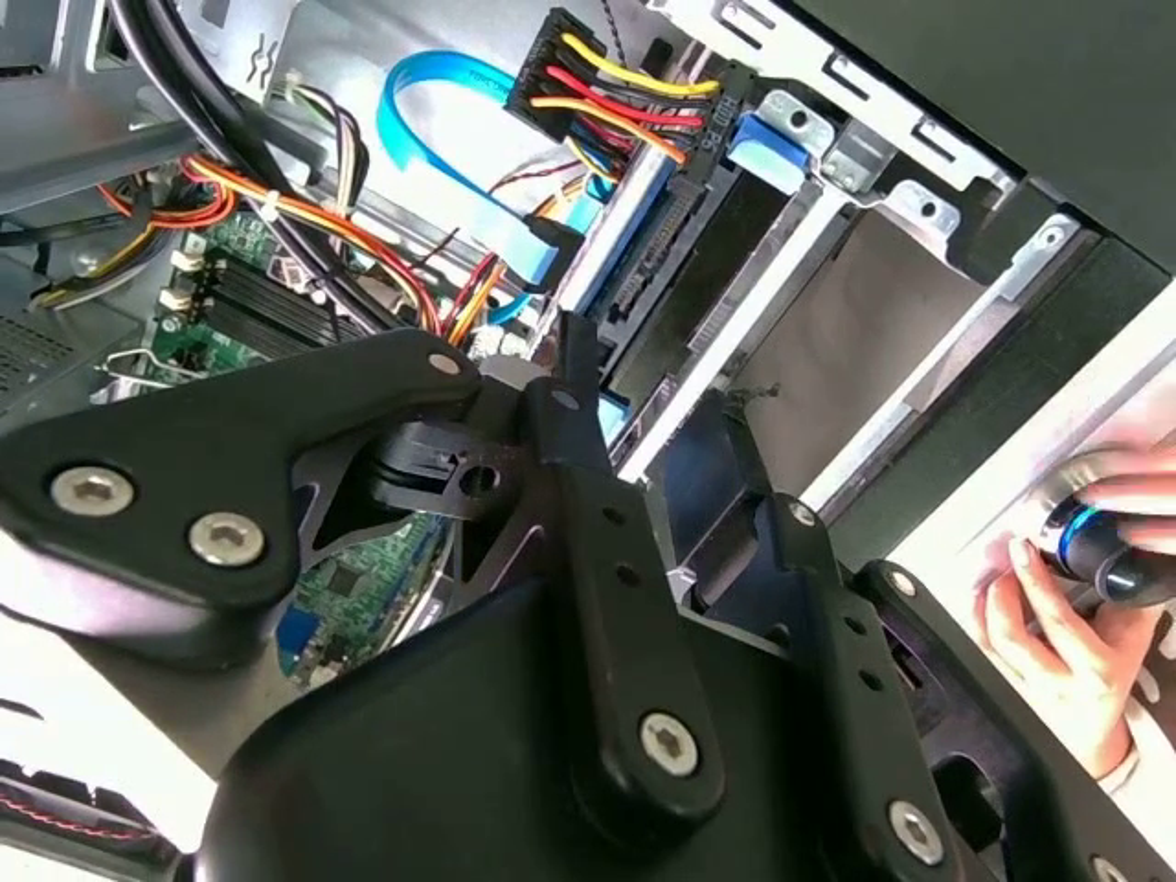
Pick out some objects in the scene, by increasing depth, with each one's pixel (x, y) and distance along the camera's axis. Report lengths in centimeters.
- black cable: [684, 140]; 14.3 cm
- black power connector: [531, 81]; 15.8 cm
- black cable: [171, 32]; 18.4 cm
- black cable: [158, 63]; 18.9 cm
- orange wire bundle: [199, 168]; 22.6 cm
- orange wire bundle: [225, 204]; 28.1 cm
- black cable: [46, 234]; 32.8 cm
- green circuit board: [346, 607]; 42.6 cm

